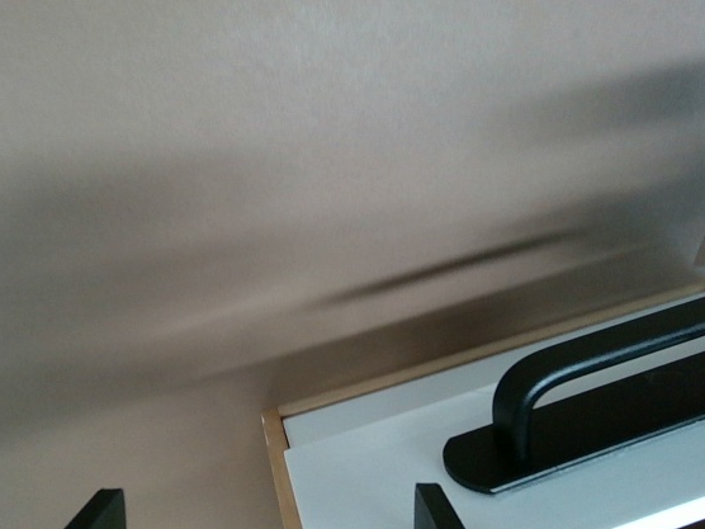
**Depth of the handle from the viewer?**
21.6 centimetres

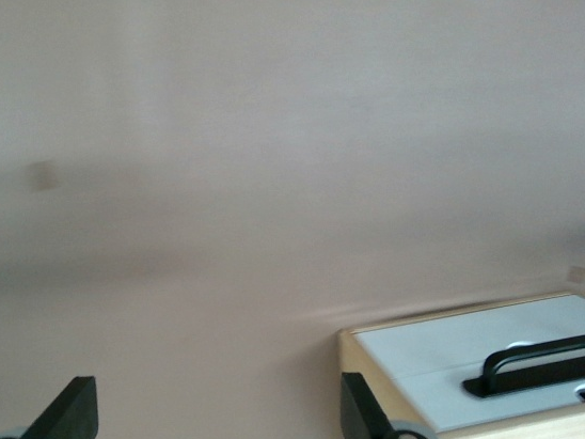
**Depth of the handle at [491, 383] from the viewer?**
38.2 centimetres

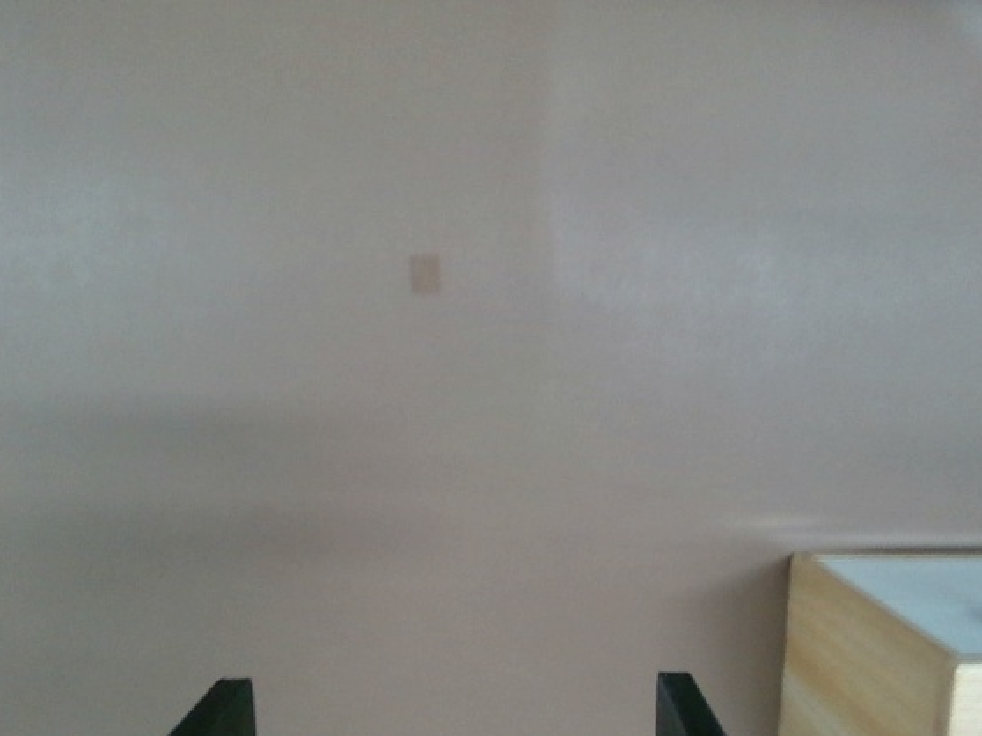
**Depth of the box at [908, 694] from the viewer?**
42.3 centimetres

